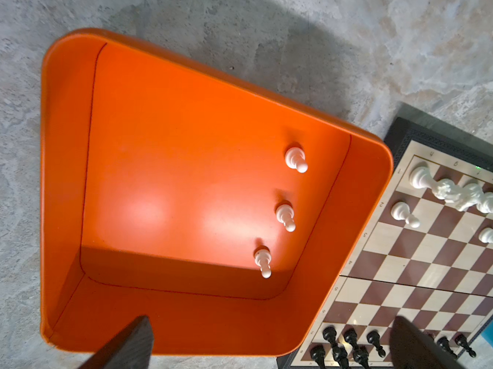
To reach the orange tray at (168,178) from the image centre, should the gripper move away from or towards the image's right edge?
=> away from
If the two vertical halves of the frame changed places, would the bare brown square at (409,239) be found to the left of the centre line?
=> yes
